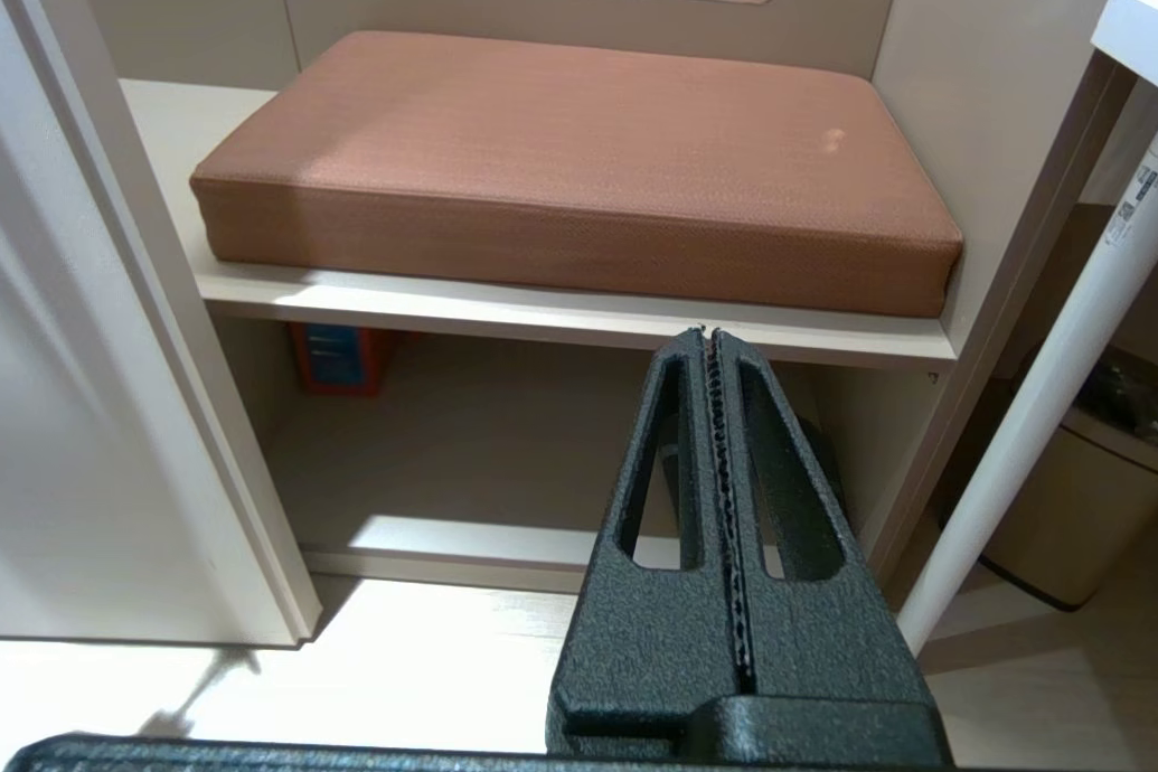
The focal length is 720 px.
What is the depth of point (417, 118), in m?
0.727
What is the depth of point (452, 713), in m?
0.804
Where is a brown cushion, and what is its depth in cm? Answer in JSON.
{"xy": [461, 158], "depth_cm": 66.9}
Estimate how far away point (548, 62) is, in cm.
87.8
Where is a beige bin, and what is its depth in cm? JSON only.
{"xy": [1103, 477], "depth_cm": 82.2}
